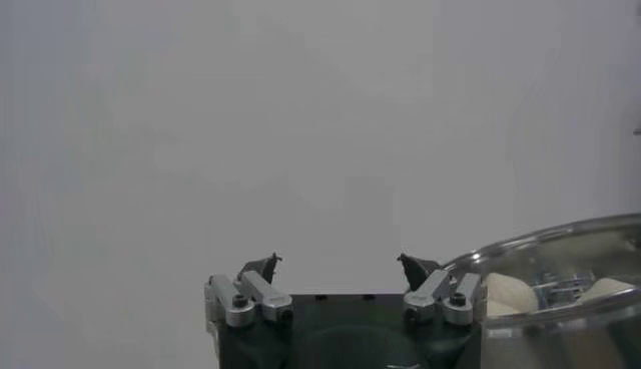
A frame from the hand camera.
Input: Estimate the camera's range to the surface at <302, 72>. Measure in metres.
Output: Roughly 0.696 m.
Input: For this image, determine the depth of the surface at <125, 191>. Measure in metres.
Output: Roughly 0.644 m.
Input: In three-dimensional space, how far apart are the surface at <125, 191> and the surface at <139, 146> (metres)?
Output: The distance is about 0.091 m.
Input: How far is the surface at <302, 72> from the surface at <87, 134> (metres)?
Output: About 0.449 m, straight-line.
Input: What distance separates the surface at <228, 245> from the surface at <478, 112> (metres)?
Output: The distance is about 0.598 m.
Input: Camera-to-surface at <228, 245> range (metres)?
Output: Approximately 0.649 m.
Input: The surface at <567, 214> closer than 2 m to the lens?
Output: yes
Input: quick q: the surface at <87, 134> under 1.3 m from the cam?
Output: yes
